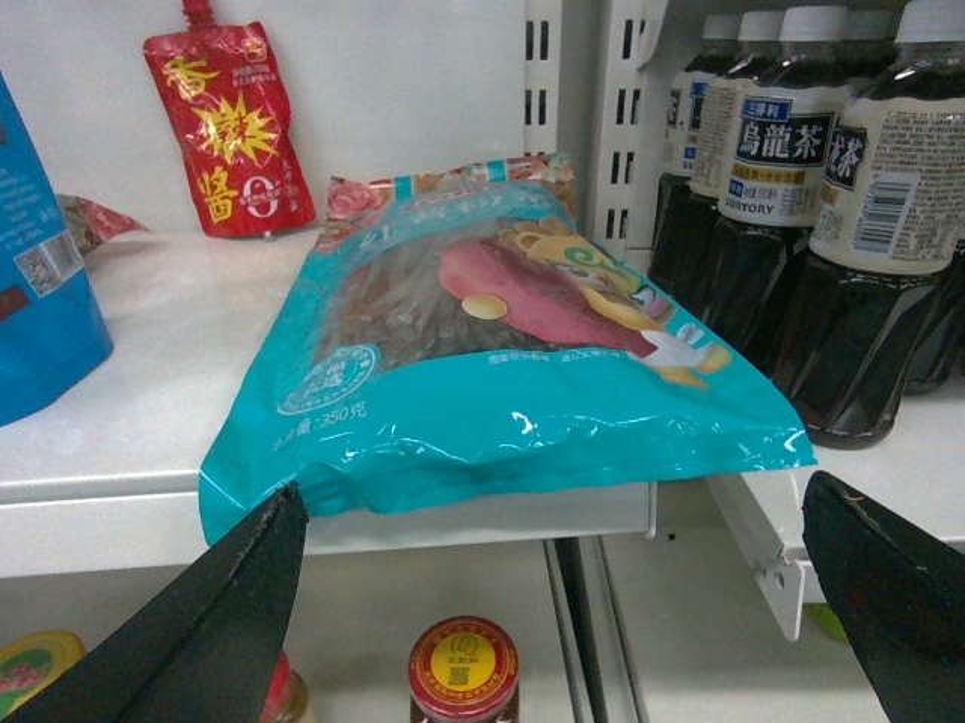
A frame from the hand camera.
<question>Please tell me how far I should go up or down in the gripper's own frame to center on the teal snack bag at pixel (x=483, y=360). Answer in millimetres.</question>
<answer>39 millimetres down</answer>
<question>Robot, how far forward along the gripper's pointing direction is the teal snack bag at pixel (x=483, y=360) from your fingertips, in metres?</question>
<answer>0.122 metres</answer>
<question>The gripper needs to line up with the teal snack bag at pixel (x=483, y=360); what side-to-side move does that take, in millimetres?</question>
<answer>14 millimetres left</answer>
